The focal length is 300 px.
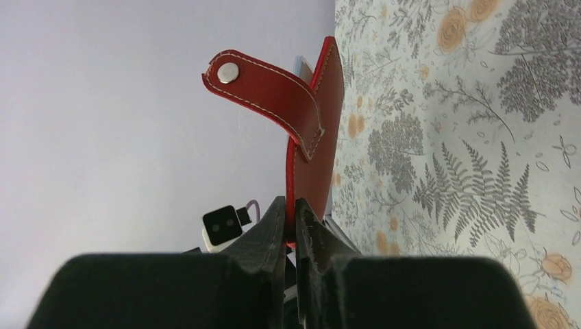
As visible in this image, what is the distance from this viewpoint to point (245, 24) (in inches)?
25.44

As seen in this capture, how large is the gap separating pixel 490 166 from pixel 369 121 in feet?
0.81

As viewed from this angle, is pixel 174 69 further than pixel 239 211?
Yes

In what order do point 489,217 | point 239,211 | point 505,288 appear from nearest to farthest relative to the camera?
point 505,288 → point 489,217 → point 239,211

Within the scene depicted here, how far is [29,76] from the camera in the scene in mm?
596

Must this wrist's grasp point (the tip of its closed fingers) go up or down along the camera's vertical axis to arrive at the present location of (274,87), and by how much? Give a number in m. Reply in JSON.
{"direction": "up", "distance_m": 0.050}

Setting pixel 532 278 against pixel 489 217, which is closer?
pixel 532 278

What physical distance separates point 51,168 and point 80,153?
70mm

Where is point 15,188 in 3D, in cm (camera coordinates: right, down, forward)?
(-60.1, 4.4, 63.4)

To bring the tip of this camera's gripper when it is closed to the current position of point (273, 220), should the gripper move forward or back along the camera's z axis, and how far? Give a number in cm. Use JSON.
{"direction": "back", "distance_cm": 4.1}

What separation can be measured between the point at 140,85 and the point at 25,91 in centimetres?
22.1

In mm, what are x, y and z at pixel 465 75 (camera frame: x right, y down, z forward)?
(159, -85, 271)

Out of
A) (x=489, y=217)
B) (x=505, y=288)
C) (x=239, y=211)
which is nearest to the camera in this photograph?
(x=505, y=288)

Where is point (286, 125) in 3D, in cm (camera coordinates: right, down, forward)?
(-0.3, -1.7, 12.1)

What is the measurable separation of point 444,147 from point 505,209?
8.9 centimetres

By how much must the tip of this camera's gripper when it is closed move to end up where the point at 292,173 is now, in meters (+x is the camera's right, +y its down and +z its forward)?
(0.000, -0.016, -0.019)

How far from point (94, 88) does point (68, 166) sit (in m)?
0.18

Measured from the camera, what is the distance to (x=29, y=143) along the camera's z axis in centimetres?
62.0

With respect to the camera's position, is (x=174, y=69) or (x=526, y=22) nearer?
(x=526, y=22)

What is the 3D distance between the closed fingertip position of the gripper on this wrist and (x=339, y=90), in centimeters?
7.5

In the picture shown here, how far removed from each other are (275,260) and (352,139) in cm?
50.7

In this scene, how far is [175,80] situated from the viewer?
64.5cm

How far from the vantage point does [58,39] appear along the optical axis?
592mm

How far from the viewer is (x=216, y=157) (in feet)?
2.27

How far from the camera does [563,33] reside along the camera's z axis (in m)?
0.19

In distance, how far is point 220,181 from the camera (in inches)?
27.72

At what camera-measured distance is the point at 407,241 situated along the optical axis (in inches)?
15.04
